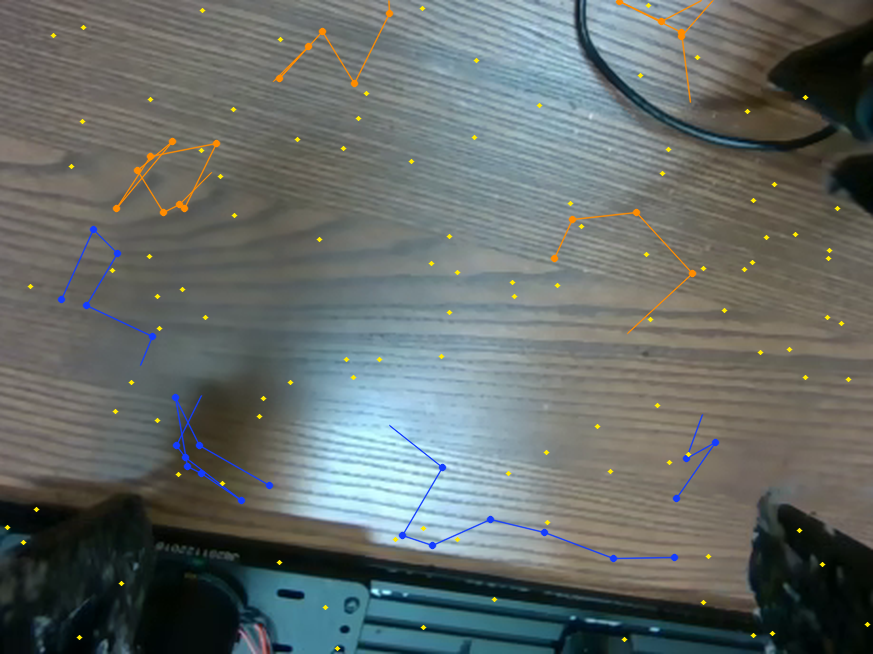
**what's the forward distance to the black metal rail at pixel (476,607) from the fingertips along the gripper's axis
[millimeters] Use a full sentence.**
Along the tool axis, the black metal rail at pixel (476,607) sits beyond the tool tip by 189 mm.

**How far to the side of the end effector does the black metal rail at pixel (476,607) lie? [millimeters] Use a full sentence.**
The lateral offset of the black metal rail at pixel (476,607) from the gripper fingertips is 12 mm right.

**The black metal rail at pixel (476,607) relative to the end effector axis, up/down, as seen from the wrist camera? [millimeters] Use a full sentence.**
In the eye-in-hand camera, the up/down gap between the gripper's aim and the black metal rail at pixel (476,607) is 256 mm down.

